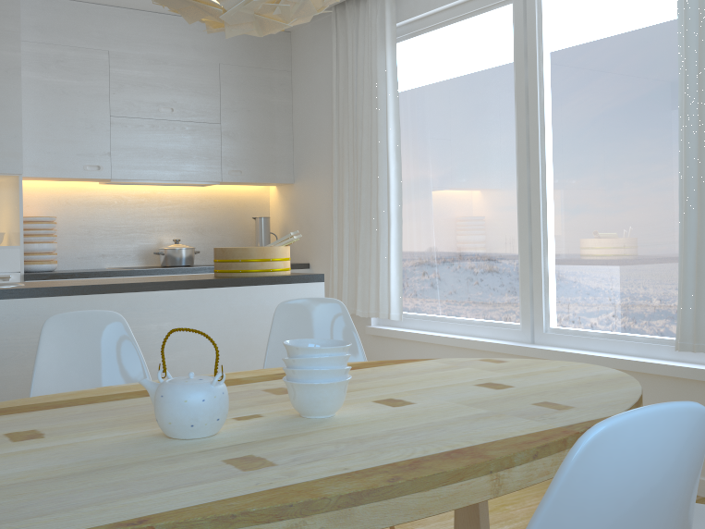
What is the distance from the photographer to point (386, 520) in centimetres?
128

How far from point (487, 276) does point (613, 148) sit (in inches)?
42.7

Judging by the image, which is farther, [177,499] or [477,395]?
[477,395]

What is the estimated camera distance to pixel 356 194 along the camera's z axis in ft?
17.6

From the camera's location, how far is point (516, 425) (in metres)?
1.66

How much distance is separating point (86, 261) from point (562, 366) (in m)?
4.12

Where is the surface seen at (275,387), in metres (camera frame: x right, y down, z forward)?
(-0.20, 0.32, 2.14)

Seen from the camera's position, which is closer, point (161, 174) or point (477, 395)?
point (477, 395)

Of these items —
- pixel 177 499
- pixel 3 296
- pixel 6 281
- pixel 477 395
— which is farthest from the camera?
pixel 6 281

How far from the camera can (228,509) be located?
3.87 ft

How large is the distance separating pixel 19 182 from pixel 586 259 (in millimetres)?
3295

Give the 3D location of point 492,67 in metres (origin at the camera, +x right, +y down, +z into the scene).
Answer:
(0.78, -1.10, 4.54)

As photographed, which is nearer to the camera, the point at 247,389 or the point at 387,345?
the point at 247,389

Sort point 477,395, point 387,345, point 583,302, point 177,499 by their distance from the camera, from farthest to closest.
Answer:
point 387,345
point 583,302
point 477,395
point 177,499

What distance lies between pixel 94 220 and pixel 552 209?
320cm

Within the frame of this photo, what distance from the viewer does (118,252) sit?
5813 millimetres

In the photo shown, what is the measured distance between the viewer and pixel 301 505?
121cm

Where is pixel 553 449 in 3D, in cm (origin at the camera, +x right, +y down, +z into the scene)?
(37, 34, 153)

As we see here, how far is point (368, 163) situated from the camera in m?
5.24

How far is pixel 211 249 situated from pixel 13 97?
189 cm

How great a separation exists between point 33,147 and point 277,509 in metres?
4.47

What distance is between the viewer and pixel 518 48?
432 centimetres

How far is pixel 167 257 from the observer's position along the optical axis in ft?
18.9
